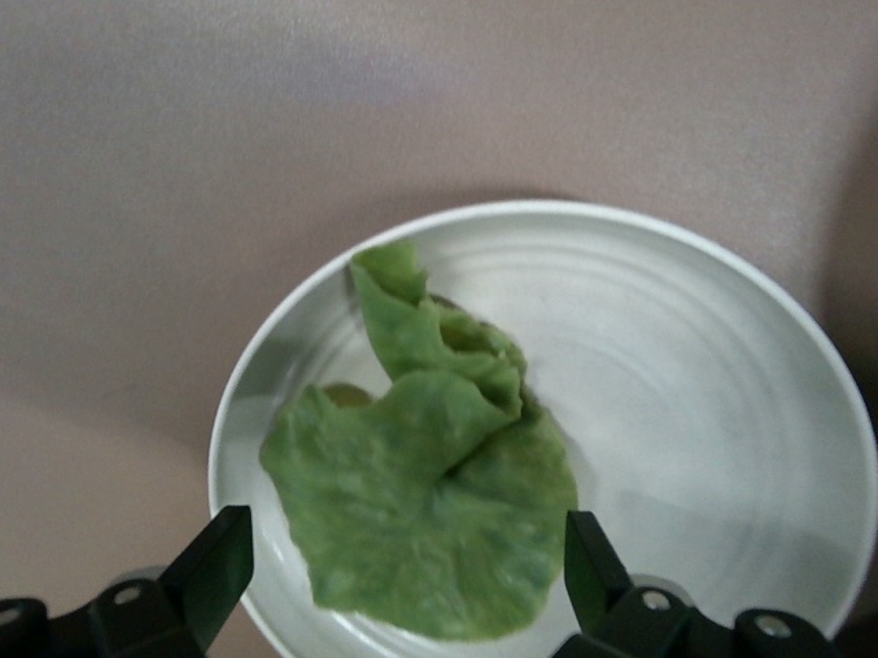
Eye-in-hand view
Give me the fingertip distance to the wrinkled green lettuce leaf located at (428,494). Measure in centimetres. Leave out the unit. 1.4
